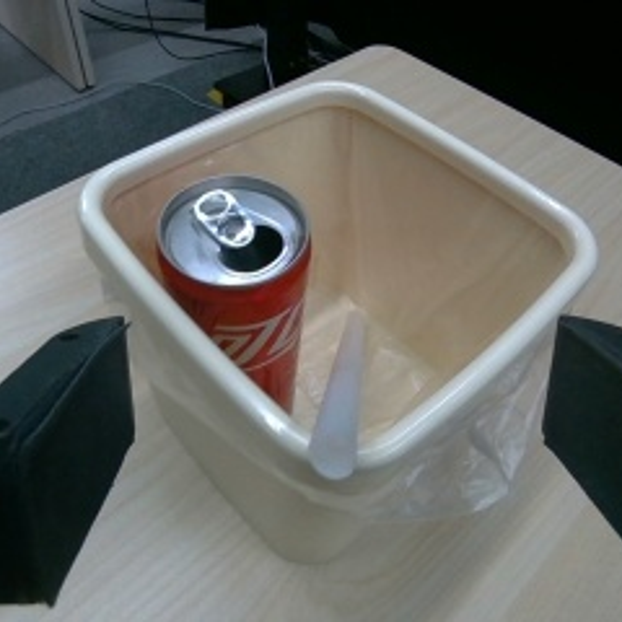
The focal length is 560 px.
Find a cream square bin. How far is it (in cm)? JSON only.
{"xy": [452, 252], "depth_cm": 28.1}
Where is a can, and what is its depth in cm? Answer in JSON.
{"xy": [234, 250], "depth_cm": 19.9}
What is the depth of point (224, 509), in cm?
29.2
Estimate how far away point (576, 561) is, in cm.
28.6
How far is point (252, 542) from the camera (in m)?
0.283
